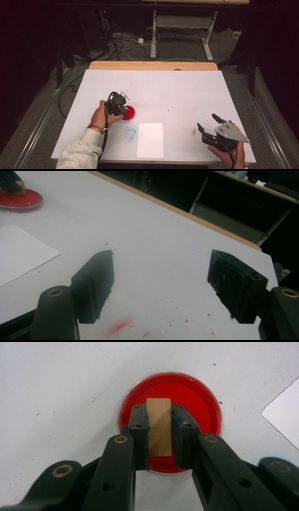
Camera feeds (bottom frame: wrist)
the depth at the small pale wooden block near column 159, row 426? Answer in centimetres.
10.1 centimetres.
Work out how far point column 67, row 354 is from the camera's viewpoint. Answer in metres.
0.142 metres.
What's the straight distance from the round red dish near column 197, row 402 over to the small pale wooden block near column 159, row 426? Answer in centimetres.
3.9 centimetres.
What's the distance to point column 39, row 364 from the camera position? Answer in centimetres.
14.3 centimetres.
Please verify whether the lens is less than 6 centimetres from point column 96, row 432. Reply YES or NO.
NO.
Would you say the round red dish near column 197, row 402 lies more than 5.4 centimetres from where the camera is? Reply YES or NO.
YES.
